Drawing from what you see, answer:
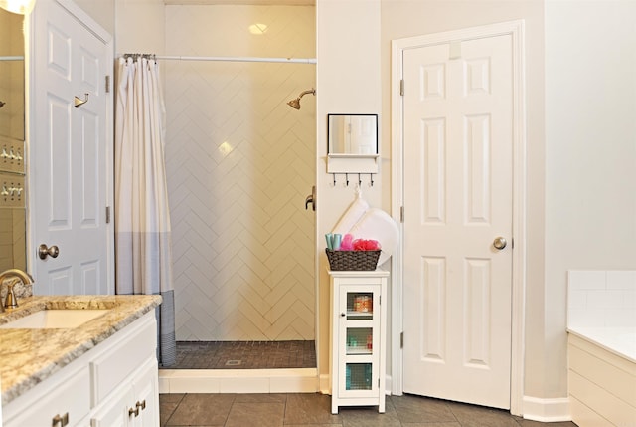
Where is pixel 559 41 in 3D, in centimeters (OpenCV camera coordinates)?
(130, -92, 247)

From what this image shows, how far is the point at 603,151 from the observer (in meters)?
2.47

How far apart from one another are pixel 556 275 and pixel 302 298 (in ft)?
6.36

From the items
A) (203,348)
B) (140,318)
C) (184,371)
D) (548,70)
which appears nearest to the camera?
(140,318)

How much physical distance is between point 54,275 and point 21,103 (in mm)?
822

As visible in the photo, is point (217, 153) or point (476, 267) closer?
point (476, 267)

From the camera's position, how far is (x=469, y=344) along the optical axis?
104 inches

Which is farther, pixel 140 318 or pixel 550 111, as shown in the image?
pixel 550 111

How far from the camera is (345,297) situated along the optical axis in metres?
2.56

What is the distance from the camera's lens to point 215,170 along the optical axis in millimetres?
3740

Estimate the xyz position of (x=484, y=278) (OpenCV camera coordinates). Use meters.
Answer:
(0.95, 0.37, 2.62)

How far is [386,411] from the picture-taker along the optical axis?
2.59m

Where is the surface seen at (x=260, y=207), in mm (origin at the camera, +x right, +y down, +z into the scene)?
(-466, -49, 3760)

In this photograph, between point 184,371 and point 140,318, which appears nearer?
point 140,318

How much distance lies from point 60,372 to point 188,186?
111 inches

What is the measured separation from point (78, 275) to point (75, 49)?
1.20 metres

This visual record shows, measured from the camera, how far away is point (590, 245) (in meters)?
2.47

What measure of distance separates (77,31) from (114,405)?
2.02 metres

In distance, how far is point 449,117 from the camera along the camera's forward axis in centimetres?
268

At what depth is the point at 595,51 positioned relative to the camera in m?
2.47

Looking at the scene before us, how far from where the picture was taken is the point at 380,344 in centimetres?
255

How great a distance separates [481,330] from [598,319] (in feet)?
1.98

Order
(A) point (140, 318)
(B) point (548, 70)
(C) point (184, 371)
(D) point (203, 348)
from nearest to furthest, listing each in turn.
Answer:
(A) point (140, 318), (B) point (548, 70), (C) point (184, 371), (D) point (203, 348)
